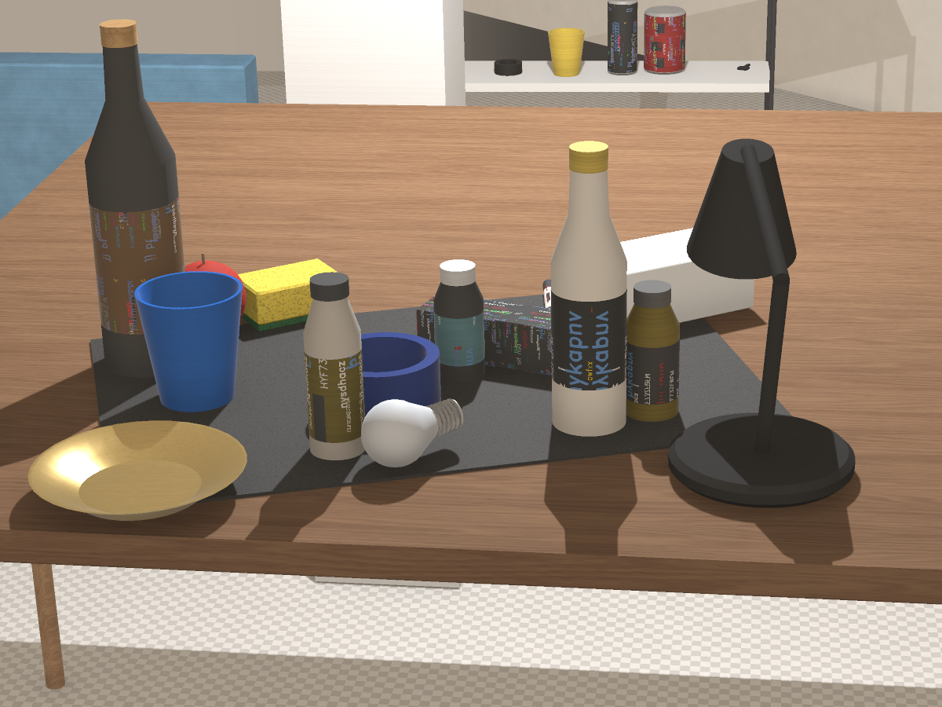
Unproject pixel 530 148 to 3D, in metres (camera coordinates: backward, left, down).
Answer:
(-2.362, -0.069, -0.239)

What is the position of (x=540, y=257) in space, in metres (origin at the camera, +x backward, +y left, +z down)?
(-2.014, -0.069, -0.096)

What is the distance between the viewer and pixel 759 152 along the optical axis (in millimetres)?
1564

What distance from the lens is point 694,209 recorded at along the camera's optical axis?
2142 millimetres

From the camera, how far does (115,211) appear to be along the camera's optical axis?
1.690 metres

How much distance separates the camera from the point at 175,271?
1729 millimetres

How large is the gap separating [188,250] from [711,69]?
179.4cm

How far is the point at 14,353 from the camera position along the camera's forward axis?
181.2 cm

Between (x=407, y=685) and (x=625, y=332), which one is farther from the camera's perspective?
(x=407, y=685)

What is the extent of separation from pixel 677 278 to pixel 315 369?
40.8 cm

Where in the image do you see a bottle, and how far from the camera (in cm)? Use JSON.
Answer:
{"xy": [652, 353], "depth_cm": 161.3}

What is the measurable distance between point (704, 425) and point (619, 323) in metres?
0.104

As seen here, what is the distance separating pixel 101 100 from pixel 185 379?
197.5 centimetres

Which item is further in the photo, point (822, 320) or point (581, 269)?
point (822, 320)

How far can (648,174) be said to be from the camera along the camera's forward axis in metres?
2.258

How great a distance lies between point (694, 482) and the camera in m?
1.505

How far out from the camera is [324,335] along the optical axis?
1.544 m
